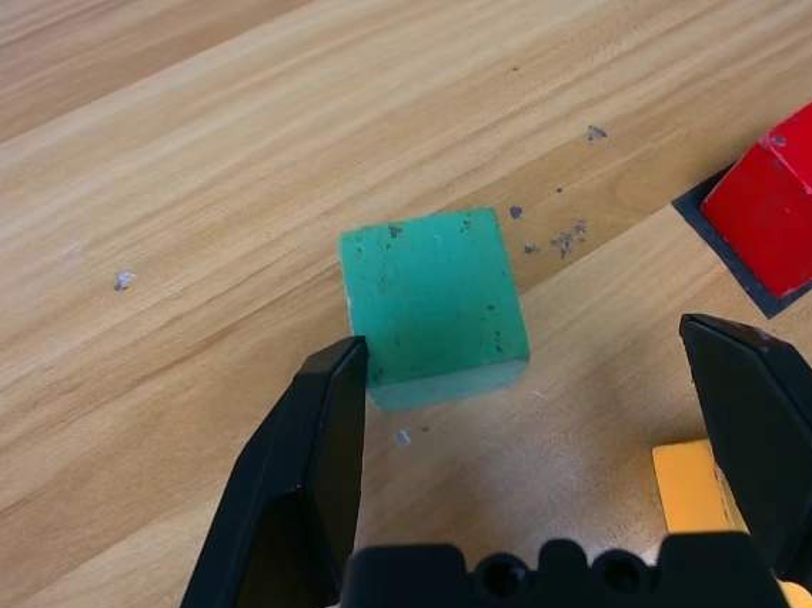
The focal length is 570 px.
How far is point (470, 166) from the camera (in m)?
0.189
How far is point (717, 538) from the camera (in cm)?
6.0
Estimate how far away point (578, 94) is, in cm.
19.9
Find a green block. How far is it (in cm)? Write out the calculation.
Location: (434, 304)
Edge pixels: (350, 325), (516, 291)
Apparent size = √((516 − 350)² + (325 − 291)²) = 169 px
Physical size ≈ 4.0 cm
Distance from the camera = focal length × physical size ÷ apparent size = 570 × 4.0 ÷ 169 = 13.5 cm
